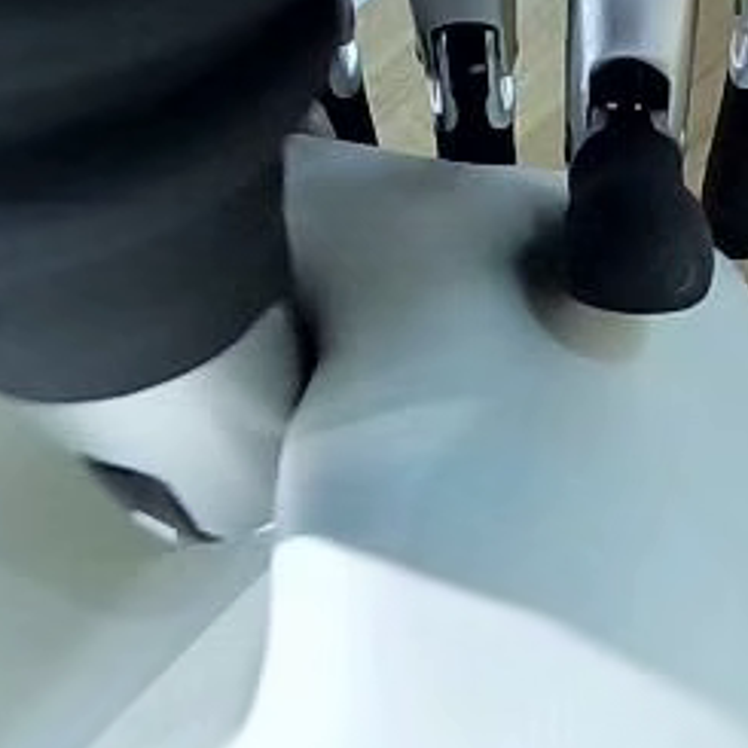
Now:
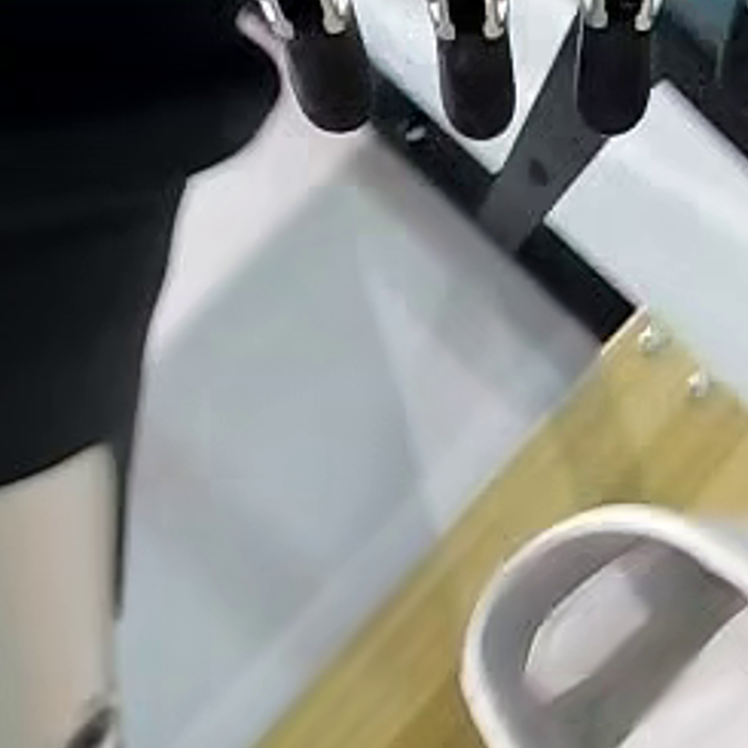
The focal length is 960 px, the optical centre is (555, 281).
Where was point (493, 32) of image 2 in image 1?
on the gripper
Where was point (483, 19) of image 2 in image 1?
on the gripper
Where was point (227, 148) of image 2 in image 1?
on the gripper
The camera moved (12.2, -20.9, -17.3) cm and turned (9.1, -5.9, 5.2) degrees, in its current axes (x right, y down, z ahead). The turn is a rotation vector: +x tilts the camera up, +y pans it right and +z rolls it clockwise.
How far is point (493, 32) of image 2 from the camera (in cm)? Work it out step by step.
Same point in image 1: it moves with the camera, so can't triangulate
Depth: about 16.2 cm
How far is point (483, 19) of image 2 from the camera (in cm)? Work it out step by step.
Same point in image 1: it moves with the camera, so can't triangulate
Depth: about 15.8 cm
